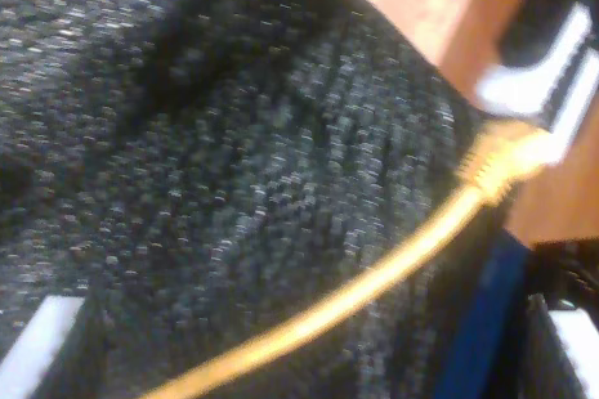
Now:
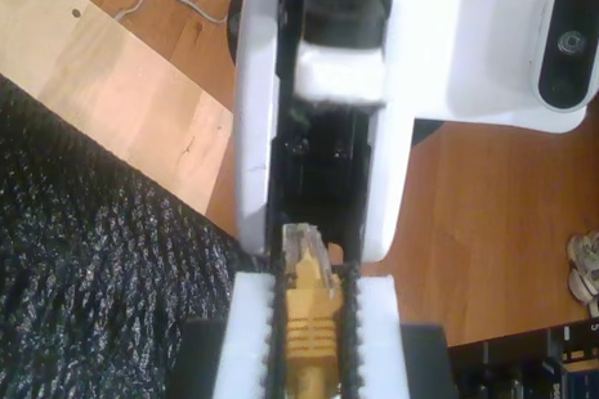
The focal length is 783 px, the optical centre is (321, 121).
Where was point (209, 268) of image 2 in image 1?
[434, 113]
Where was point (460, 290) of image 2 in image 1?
out of view
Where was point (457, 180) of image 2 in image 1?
out of view
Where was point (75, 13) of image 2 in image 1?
out of view
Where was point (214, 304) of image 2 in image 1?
[436, 144]
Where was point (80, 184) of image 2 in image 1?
[335, 15]
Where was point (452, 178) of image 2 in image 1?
out of view
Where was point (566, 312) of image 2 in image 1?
out of view
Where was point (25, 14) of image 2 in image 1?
out of view
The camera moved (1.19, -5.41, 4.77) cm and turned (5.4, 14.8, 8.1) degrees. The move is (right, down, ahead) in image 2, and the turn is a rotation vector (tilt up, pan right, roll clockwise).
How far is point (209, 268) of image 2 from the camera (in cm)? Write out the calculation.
Match in image 1: (434, 113)
Lens distortion: small
With the camera's turn undone = (434, 113) rotated by (-5.4, -14.8, -8.1) degrees = (234, 186)
Disparity in y = 186 - 268 = -82 px
Pixels from centre = 186 - 121 = 65 px
Depth = (focal length * move down - pixels from centre * move ahead) / disparity = (783 * (-5.41) - 65 * 4.77) / (-82) = (-4236.03 - 310.05) / (-82) = -4546.08 / (-82) = 55.4 cm
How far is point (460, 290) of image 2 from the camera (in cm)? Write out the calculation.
Match in image 1: out of view, so can't triangulate
Estimated depth ≈ 227.1 cm
